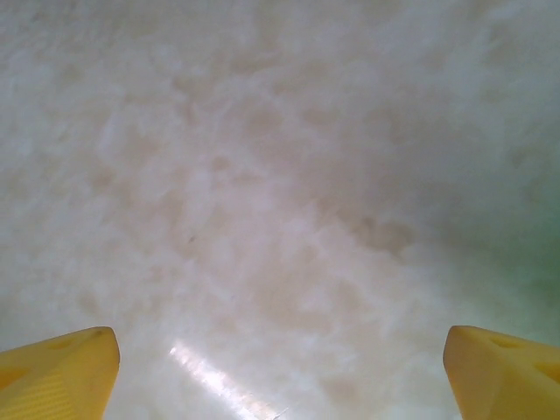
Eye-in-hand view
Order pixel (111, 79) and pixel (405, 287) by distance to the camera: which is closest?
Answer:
The closer one is pixel (405, 287).
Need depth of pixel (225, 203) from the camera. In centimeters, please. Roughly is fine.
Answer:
Maybe 29 cm.
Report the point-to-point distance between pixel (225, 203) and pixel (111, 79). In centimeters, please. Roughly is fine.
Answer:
About 18 cm, straight-line.
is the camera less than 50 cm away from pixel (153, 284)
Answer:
Yes.
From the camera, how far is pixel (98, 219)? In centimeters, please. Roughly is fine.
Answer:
31 cm, roughly.
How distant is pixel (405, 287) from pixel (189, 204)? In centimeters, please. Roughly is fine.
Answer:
Estimated: 18 cm.
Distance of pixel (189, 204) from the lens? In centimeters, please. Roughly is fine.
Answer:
29 cm.
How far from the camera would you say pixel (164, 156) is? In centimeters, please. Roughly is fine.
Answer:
The camera is 31 cm from pixel (164, 156).
